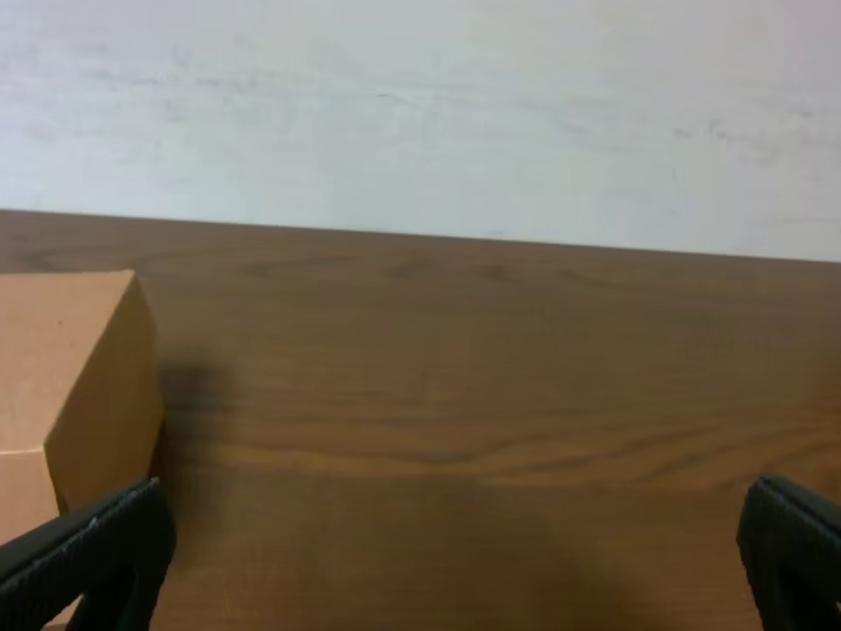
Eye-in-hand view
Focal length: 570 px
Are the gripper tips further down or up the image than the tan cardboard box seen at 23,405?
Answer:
Down.
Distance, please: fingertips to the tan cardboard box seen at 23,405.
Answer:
Approx. 18.1 centimeters.
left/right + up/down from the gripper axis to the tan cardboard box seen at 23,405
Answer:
Left 14.9 centimeters; down 4.1 centimeters.
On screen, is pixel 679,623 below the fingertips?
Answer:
Yes.
